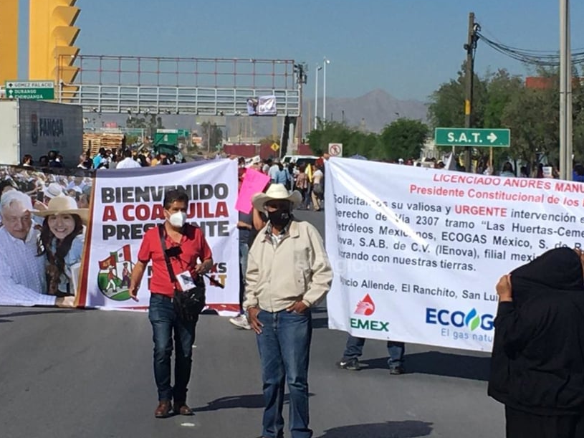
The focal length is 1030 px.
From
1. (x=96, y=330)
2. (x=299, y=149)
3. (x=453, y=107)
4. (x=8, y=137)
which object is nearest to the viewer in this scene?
(x=96, y=330)

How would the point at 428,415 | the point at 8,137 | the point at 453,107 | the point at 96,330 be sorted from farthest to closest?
1. the point at 453,107
2. the point at 8,137
3. the point at 96,330
4. the point at 428,415

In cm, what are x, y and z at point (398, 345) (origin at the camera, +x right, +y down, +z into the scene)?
(99, 117, 956)

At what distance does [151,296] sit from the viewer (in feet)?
25.6

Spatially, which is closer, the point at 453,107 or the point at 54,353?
the point at 54,353

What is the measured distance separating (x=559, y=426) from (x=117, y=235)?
9061 millimetres

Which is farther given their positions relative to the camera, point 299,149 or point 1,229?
point 299,149

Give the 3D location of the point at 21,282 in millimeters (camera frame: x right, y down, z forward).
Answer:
(-3535, 834, 13441)

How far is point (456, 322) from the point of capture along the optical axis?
30.0 feet

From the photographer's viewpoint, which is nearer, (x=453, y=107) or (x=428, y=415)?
(x=428, y=415)

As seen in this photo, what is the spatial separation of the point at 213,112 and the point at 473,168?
13008 millimetres

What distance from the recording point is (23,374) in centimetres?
935

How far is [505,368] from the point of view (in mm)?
4829

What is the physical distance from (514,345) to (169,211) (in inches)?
144

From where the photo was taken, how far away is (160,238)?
7801 mm

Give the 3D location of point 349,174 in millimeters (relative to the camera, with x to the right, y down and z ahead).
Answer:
(527, -409, 9444)

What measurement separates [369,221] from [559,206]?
1.69 metres

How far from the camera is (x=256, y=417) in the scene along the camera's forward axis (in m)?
7.88

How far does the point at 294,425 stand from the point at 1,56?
29907mm

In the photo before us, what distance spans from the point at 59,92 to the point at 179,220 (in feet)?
118

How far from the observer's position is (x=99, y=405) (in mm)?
8168

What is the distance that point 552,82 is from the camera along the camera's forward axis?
140 ft

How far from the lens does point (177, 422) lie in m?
7.68
